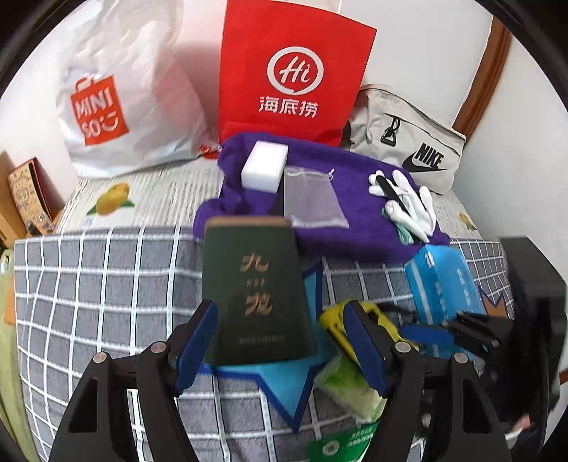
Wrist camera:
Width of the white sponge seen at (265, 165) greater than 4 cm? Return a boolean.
True
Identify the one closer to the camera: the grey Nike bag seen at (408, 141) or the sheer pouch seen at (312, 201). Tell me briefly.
Closer: the sheer pouch
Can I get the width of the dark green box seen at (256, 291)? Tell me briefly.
I'd estimate 7.6 cm.
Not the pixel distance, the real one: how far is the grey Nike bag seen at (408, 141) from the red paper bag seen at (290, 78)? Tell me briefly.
Roughly 25.8 cm.
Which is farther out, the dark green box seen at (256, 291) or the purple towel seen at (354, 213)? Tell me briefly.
Probably the purple towel.
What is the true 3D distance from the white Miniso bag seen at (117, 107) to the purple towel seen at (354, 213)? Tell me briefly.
They're about 35.6 cm apart.
